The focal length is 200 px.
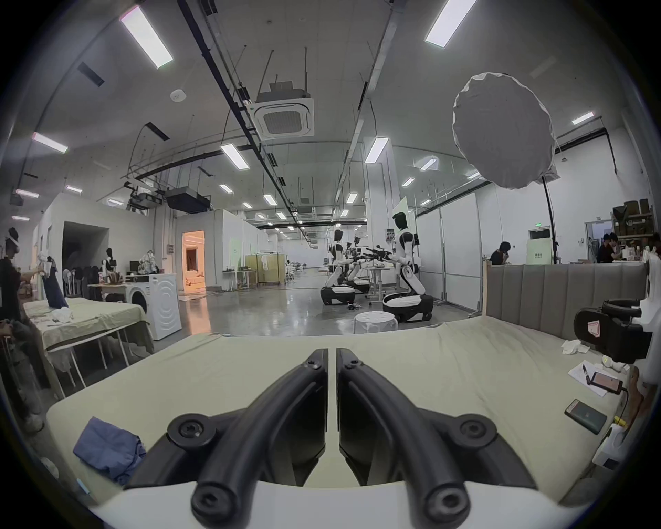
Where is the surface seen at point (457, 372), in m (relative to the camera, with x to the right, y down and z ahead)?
(0.453, 0.384, 0.537)

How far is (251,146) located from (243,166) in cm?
63.3

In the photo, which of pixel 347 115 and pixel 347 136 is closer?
pixel 347 115

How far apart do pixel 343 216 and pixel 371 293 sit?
433.4 cm

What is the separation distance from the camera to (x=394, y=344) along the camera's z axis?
88.1 cm

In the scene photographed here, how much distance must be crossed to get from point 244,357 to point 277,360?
16.2cm

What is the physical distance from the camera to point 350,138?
5.63 m

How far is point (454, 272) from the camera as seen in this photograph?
2.87 metres

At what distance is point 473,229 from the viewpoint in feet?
7.57

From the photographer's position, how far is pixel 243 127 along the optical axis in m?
2.95

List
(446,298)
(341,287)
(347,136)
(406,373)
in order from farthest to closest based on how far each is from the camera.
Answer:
(347,136) > (341,287) > (446,298) > (406,373)

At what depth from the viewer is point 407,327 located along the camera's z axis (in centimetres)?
232.2

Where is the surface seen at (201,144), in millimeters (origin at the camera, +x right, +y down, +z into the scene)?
(-4073, -3802, 4491)

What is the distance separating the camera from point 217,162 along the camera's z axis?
5976 mm

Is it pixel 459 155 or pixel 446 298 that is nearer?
pixel 446 298

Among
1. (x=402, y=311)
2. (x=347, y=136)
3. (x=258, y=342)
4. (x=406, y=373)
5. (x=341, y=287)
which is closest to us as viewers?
(x=406, y=373)

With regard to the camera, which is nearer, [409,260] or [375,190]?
[409,260]

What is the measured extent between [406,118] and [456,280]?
4867mm

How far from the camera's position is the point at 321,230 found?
307.15 inches

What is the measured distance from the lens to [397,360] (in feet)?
2.35

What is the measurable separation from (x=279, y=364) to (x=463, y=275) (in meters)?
2.98

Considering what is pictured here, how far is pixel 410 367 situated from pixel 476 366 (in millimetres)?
262

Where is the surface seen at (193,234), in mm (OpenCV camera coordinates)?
(-5321, -1190, 6341)
